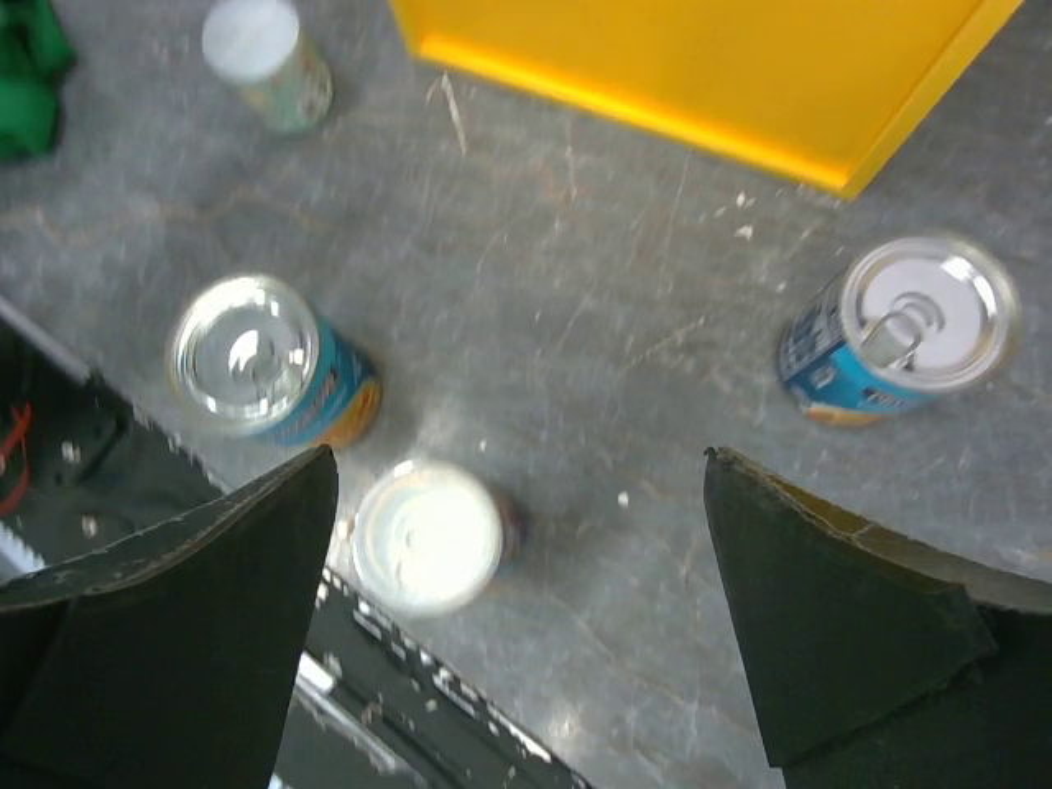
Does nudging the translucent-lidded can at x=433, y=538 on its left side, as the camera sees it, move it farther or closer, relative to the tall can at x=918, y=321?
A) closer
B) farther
A) closer
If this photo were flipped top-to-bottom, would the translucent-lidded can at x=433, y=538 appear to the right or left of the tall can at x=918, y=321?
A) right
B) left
B) left
